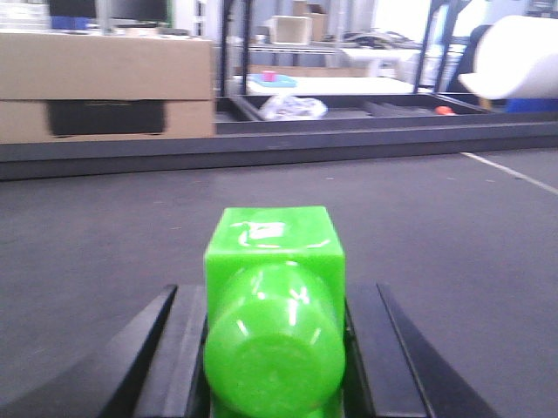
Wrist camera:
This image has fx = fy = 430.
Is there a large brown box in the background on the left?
Yes, there is a large brown box in the background on the left.
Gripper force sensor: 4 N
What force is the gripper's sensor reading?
The gripper's force sensor reads 4 N.
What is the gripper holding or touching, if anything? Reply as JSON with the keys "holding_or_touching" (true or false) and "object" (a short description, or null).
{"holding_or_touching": true, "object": "bright green object with a rounded front and a blocky top"}
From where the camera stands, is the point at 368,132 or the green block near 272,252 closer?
The green block near 272,252.
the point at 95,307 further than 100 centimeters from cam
No.
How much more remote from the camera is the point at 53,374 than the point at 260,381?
35.8 centimeters.
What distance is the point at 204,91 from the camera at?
96.2 centimeters.
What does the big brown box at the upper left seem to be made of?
It seems to be made of cardboard.
